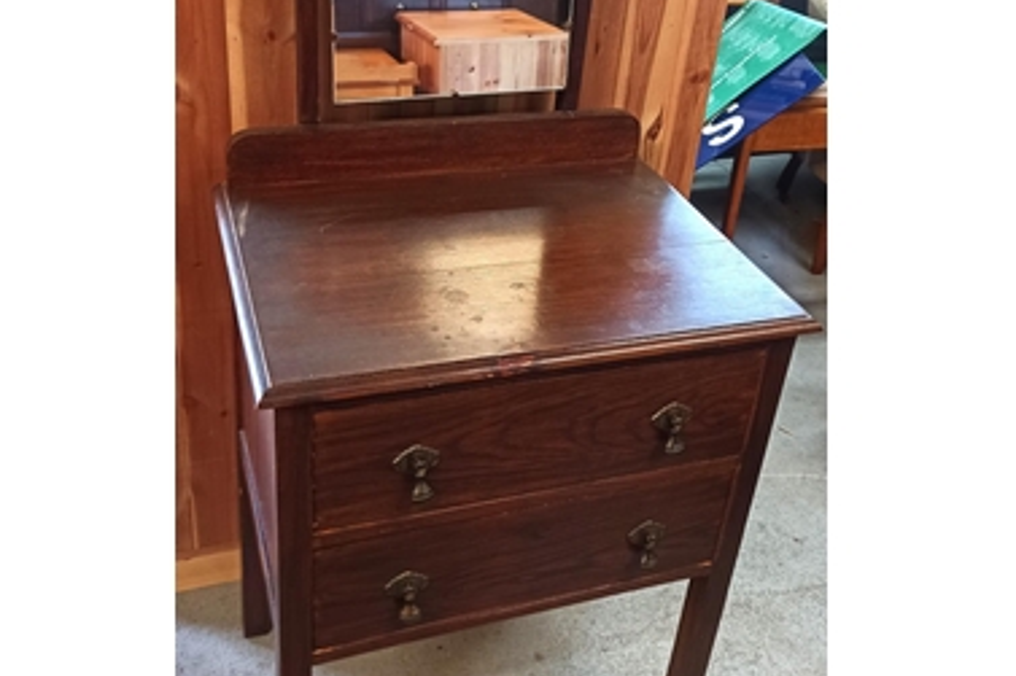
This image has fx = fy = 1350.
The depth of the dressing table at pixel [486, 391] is 5 feet.
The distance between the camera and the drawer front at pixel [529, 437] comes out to 5 feet.
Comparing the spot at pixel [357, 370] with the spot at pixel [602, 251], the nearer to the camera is the spot at pixel [357, 370].
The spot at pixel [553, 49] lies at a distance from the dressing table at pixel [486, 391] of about 2 feet.
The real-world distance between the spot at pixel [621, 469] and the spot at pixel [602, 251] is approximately 1 foot.
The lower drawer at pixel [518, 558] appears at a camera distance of 6 feet.
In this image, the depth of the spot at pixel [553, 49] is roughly 7 feet.
